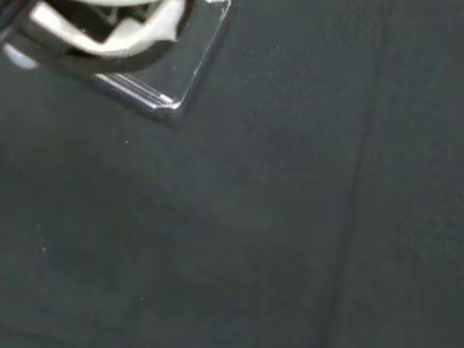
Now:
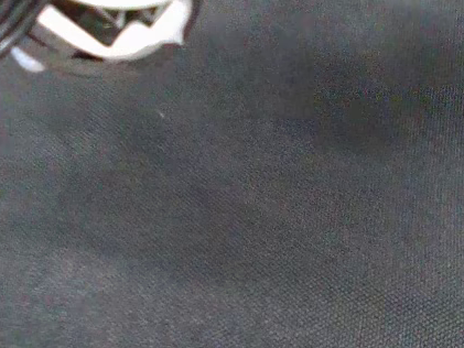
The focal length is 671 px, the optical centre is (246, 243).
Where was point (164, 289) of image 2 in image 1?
out of view
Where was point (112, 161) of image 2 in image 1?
[115, 321]
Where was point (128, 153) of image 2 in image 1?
[122, 318]
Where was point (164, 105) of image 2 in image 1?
[142, 294]
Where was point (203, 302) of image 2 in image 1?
out of view
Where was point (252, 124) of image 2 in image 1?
[181, 313]
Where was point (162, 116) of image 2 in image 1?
[140, 300]
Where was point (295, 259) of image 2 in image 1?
out of view
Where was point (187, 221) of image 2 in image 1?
out of view
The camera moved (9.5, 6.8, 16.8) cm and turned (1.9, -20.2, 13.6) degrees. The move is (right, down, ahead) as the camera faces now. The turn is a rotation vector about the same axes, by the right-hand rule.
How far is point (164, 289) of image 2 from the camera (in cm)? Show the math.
Match in image 1: out of view, so can't triangulate
Estimated depth ~ 14.4 cm
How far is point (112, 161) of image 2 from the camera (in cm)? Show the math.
Match in image 1: (115, 321)
Lens distortion: small
With the camera's turn undone = (115, 321) rotated by (-1.9, 20.2, -13.6) degrees = (377, 344)
Parallax in x = 377 - 112 = 265 px
Pixels from centre = 377 - 246 = 131 px
Depth = (focal length * move right - pixels from centre * move ahead) / parallax = (671 * 9.5 - 131 * 16.8) / 265 = (6374.5 - 2200.8) / 265 = 4173.7 / 265 = 15.7 cm
